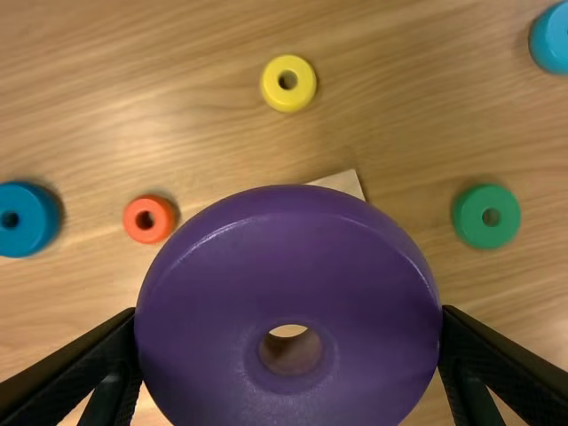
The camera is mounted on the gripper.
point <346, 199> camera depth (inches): 3
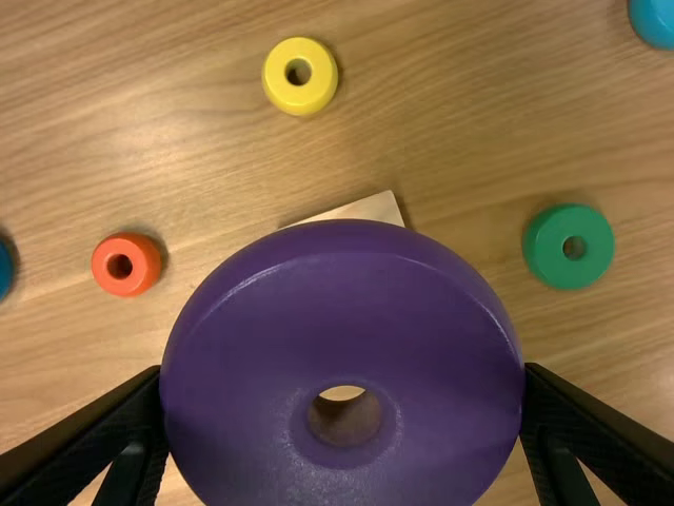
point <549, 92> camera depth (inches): 11
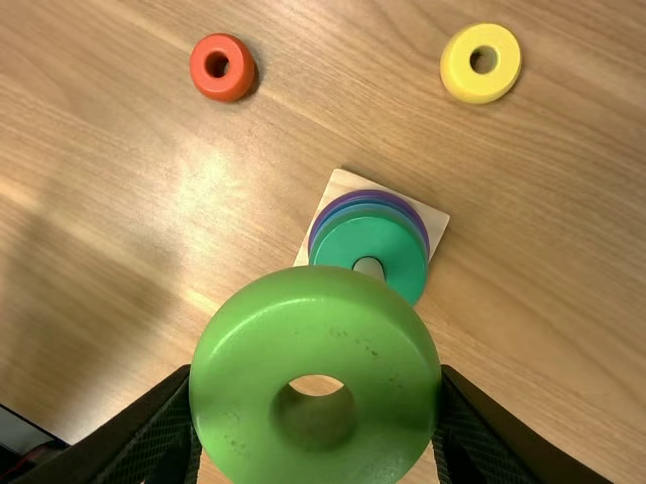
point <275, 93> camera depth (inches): 11
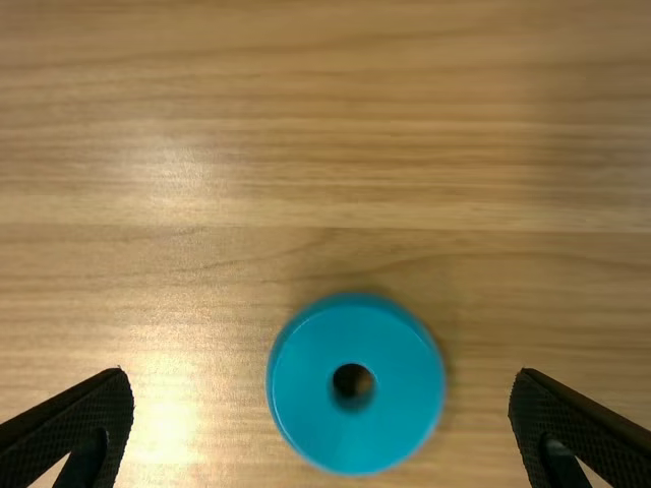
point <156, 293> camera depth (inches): 6
